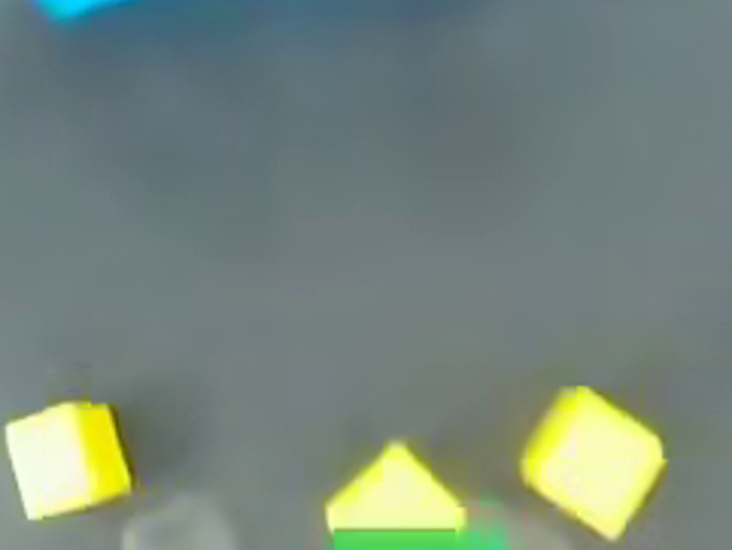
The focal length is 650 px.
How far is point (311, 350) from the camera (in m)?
0.208
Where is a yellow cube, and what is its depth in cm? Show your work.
Location: (590, 460)
Opposite edges: (560, 509), (624, 413)
Size in pixels = √((624 − 560)² + (509 − 413)²) = 115 px
Actual size ≈ 3.3 cm
Distance = focal length × actual size / size in pixels = 650 × 3.3 / 115 = 18.7 cm
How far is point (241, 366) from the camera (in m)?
0.208
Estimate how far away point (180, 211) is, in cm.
21.5
